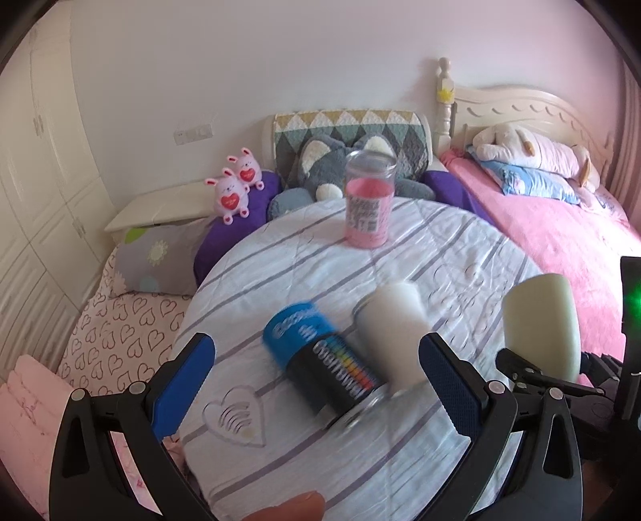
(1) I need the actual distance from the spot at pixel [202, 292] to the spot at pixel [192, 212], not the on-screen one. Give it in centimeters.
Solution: 90.3 cm
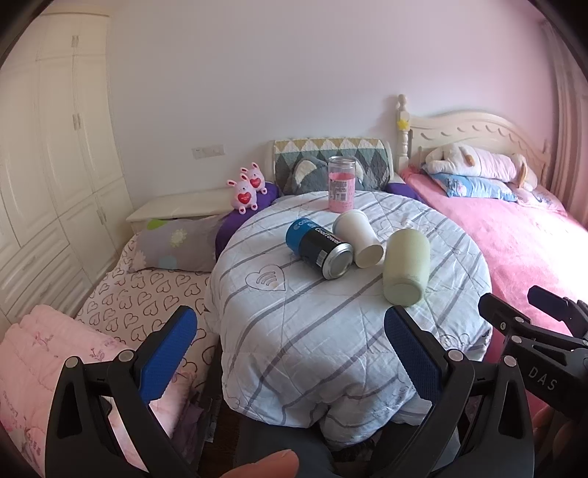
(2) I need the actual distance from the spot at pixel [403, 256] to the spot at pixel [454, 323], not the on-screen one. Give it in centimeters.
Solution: 13.0 cm
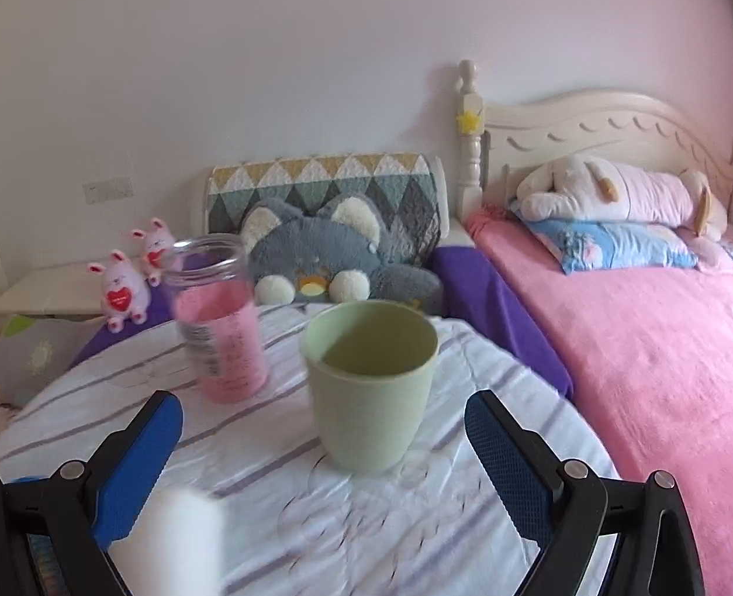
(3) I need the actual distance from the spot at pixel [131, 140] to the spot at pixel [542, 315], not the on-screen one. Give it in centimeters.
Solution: 140.0 cm
